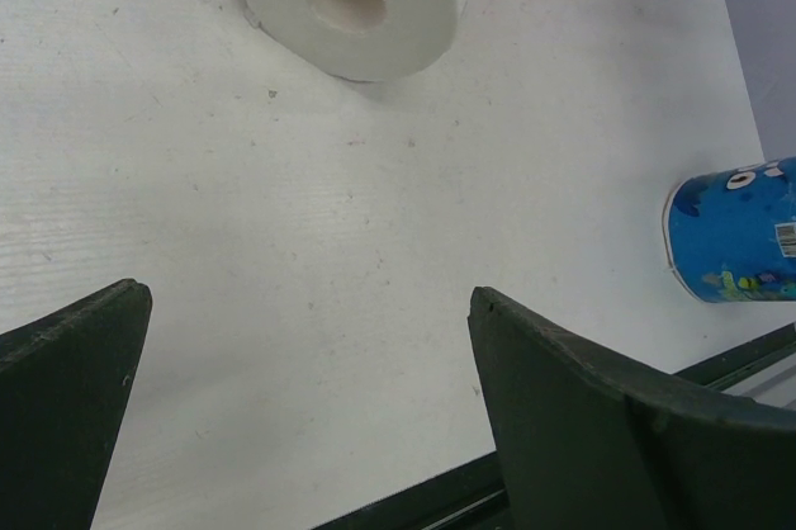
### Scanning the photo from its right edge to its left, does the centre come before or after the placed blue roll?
after

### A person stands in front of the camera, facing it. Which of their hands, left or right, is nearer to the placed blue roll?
left

